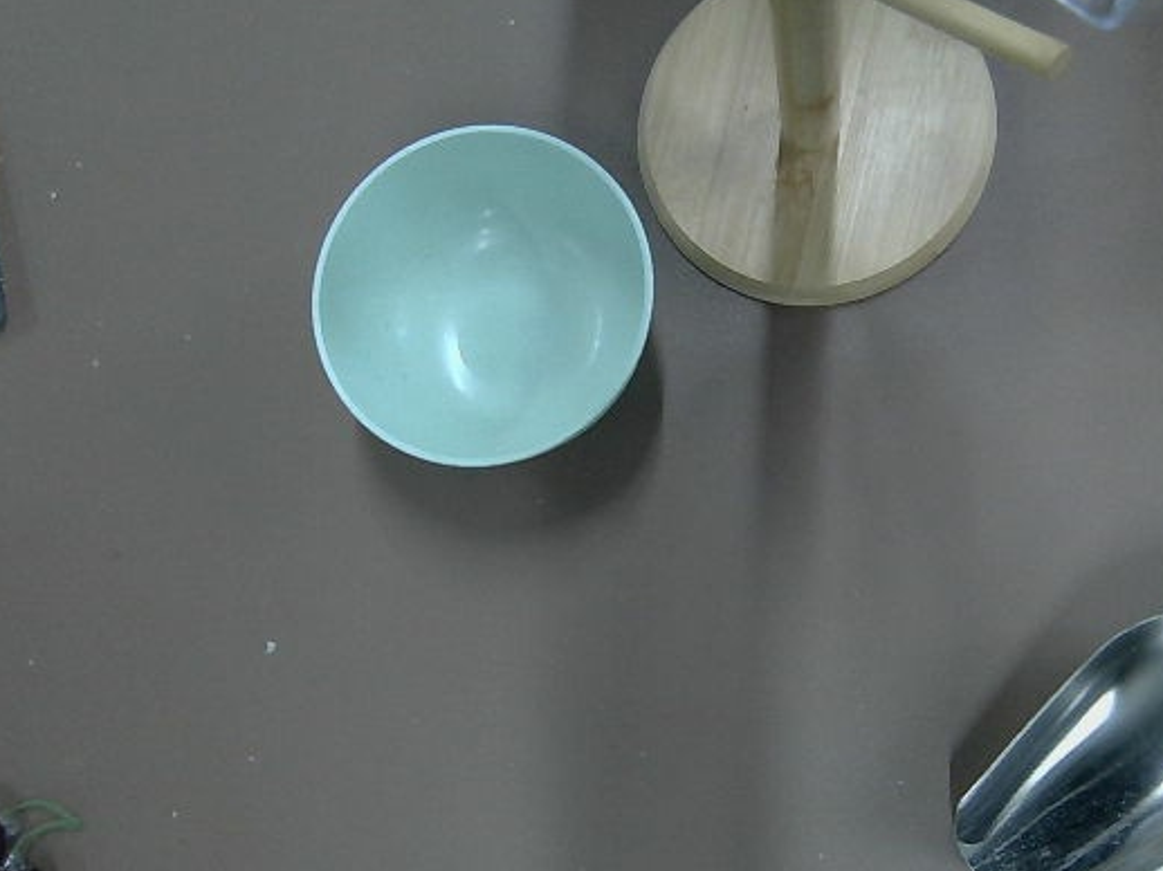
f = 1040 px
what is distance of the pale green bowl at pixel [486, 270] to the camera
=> 17.6 inches
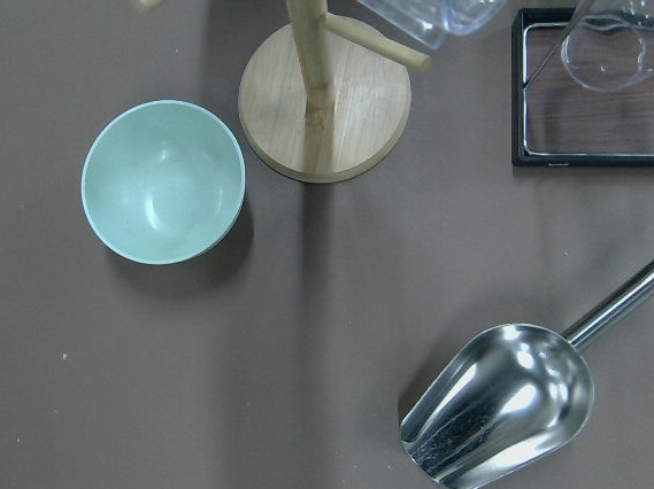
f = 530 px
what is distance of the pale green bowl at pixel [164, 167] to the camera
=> 18.5 inches
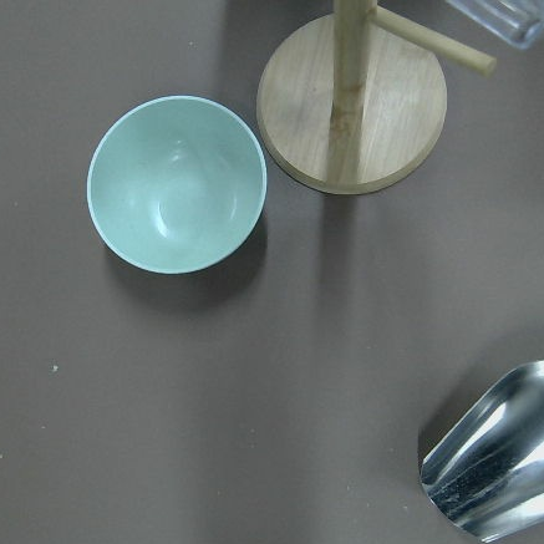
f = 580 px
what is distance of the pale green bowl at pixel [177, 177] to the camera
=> 18.5 inches
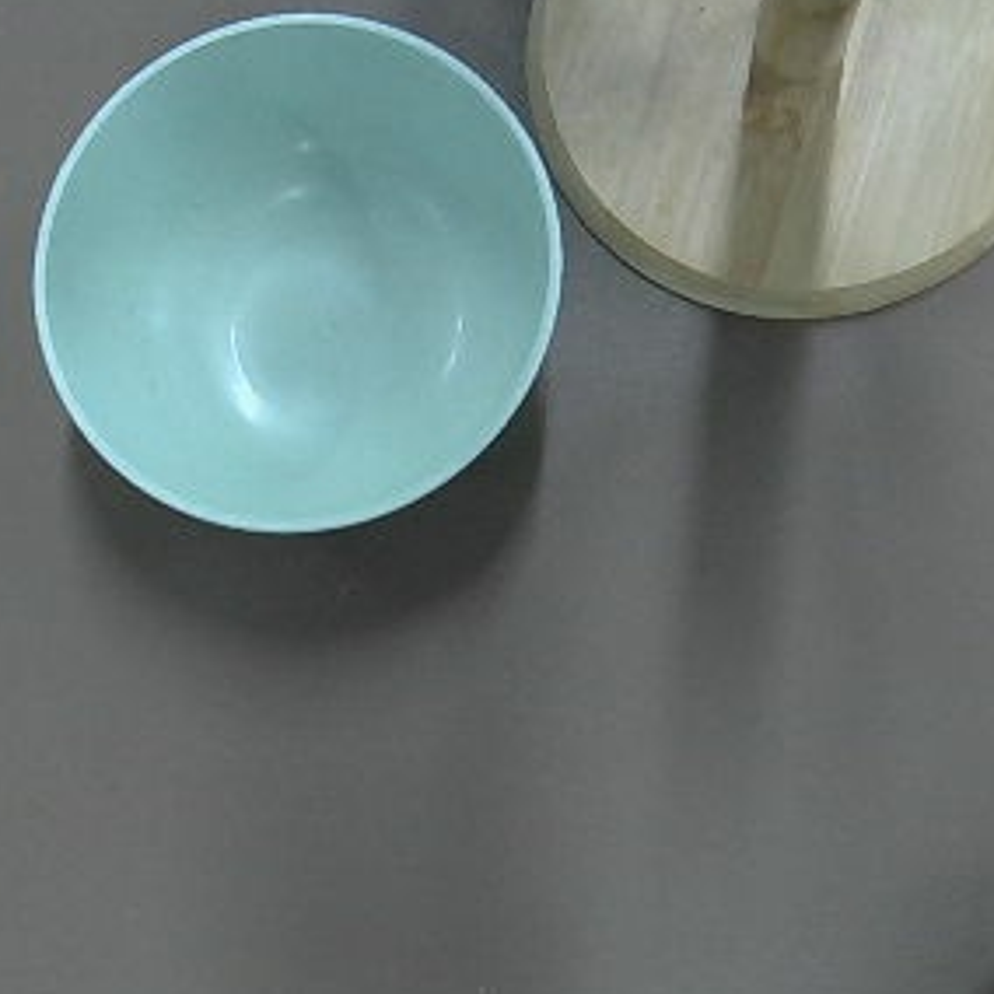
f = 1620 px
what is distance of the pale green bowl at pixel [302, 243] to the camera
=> 17.9 inches
